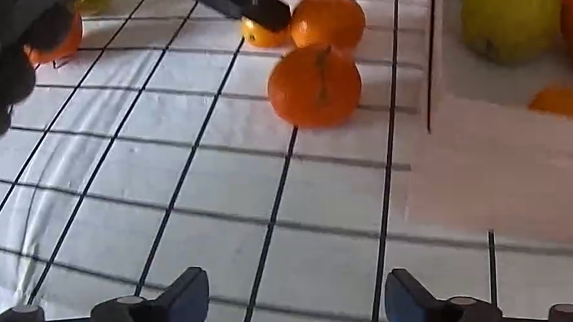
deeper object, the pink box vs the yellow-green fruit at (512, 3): the yellow-green fruit
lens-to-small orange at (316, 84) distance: 22cm
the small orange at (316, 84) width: 4cm
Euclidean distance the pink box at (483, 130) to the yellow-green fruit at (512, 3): 12cm
